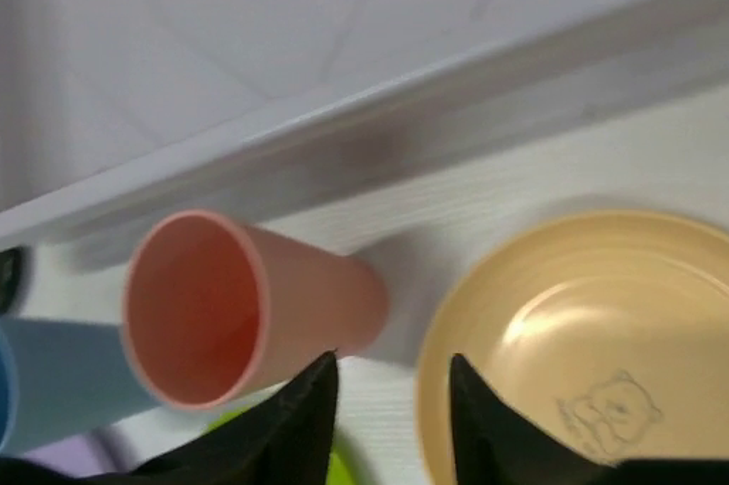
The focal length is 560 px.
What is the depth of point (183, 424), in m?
0.410
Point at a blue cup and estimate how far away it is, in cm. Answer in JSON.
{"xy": [30, 383], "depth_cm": 30.2}
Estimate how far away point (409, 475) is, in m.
0.332
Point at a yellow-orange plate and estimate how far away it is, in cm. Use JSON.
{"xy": [638, 333], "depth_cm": 27.6}
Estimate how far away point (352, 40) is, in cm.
34.4
